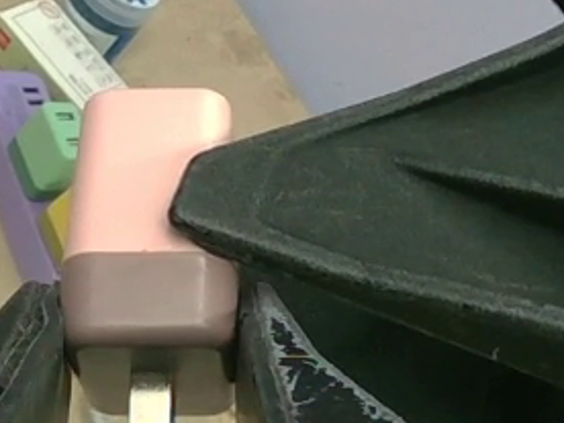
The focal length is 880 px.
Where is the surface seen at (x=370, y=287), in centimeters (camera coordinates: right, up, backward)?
(1.2, -1.1, -12.8)

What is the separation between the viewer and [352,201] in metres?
0.134

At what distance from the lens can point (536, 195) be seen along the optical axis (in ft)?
0.448

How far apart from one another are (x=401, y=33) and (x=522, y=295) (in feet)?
2.179

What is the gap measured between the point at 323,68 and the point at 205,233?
2.340 feet

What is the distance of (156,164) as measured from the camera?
13.8 centimetres

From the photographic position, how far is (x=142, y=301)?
0.125 m

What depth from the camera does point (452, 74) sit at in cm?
14.6

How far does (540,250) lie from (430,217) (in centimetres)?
1.8

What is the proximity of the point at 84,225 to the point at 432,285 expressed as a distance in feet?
0.170

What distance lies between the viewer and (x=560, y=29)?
152 millimetres

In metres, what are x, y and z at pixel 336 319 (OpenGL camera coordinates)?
(0.010, -0.021, -0.175)

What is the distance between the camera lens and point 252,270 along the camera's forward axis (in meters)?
0.134

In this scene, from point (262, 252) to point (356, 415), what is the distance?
4.2cm

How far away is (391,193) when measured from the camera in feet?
0.448

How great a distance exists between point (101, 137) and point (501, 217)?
0.211ft

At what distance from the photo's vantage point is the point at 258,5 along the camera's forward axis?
33.76 inches

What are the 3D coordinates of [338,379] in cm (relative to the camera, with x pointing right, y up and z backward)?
(0.6, -1.9, -10.2)
